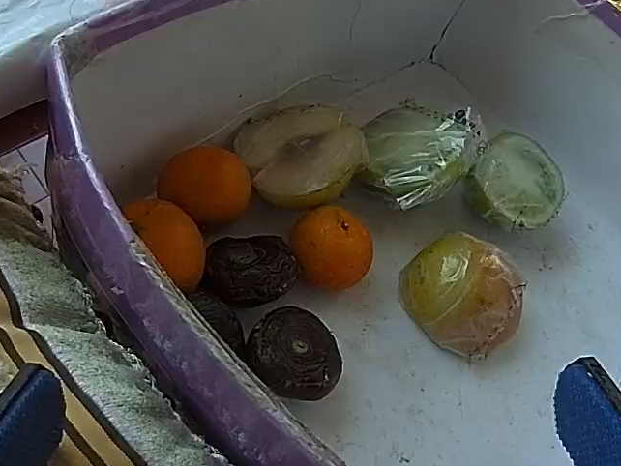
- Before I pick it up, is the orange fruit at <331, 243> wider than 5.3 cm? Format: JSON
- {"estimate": false}
